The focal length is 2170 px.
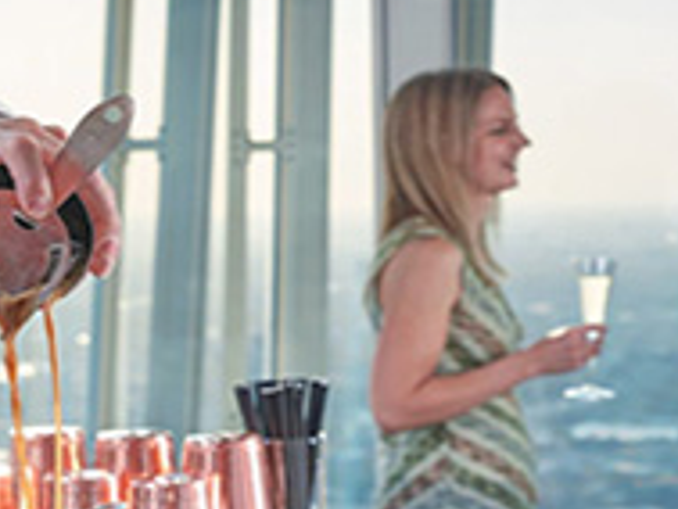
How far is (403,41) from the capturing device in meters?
4.92

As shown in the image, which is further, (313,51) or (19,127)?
(313,51)

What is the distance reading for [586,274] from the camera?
403 centimetres

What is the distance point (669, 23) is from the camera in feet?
15.3

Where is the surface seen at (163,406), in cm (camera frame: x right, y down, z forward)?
(-43, 37, 527)

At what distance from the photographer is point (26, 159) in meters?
1.99

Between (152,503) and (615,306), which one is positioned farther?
(615,306)

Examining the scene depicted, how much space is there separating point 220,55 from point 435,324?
5.05ft

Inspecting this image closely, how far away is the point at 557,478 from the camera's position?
189 inches

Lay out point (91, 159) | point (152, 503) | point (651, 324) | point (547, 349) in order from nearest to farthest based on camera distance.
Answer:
1. point (91, 159)
2. point (152, 503)
3. point (547, 349)
4. point (651, 324)

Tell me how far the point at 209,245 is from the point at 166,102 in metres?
0.37

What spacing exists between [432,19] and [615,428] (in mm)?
1006

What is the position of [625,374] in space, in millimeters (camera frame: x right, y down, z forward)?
(625, 262, 4723)

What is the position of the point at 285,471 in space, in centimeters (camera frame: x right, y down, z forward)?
(-7, 29, 293)

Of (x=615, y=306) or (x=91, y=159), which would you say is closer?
(x=91, y=159)

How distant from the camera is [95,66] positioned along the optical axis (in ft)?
17.7

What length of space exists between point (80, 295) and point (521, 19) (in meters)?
1.34

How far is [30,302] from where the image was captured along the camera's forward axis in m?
2.06

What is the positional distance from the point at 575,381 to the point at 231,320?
916mm

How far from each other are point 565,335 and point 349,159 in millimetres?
1207

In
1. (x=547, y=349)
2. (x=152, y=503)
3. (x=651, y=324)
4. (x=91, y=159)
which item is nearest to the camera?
(x=91, y=159)

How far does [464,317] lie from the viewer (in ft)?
12.9

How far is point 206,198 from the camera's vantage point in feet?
17.2
